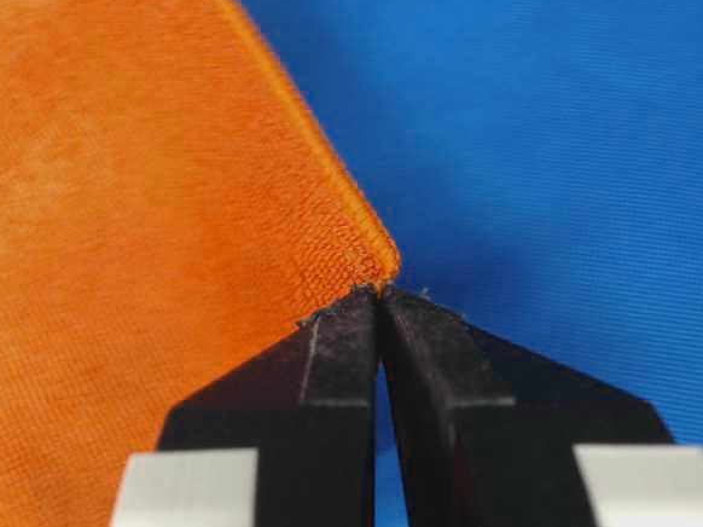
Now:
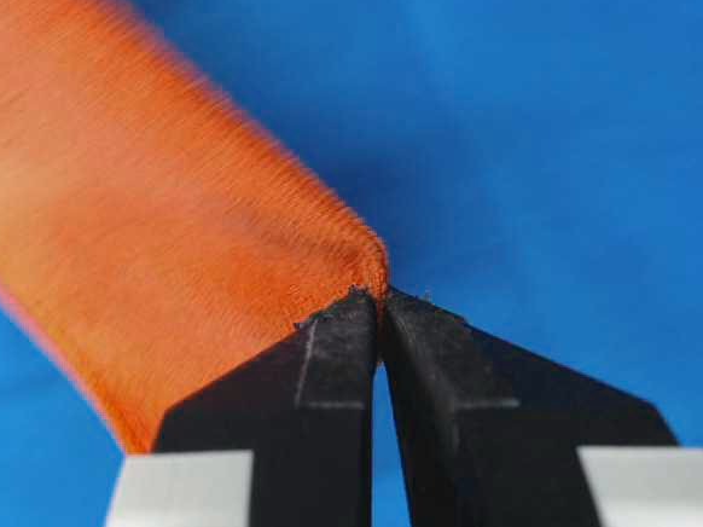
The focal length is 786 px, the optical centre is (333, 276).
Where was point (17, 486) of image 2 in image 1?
out of view
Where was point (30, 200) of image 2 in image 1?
out of view
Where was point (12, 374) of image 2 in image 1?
out of view
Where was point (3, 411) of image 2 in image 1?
out of view
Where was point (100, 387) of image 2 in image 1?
out of view
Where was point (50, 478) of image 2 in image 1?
out of view
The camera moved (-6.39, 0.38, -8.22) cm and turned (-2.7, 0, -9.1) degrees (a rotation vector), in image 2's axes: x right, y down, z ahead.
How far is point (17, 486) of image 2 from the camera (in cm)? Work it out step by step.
Match in image 1: out of view, so can't triangulate
Depth ~ 28.1 cm
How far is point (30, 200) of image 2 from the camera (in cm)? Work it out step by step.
Match in image 1: out of view, so can't triangulate
Depth ~ 27.2 cm
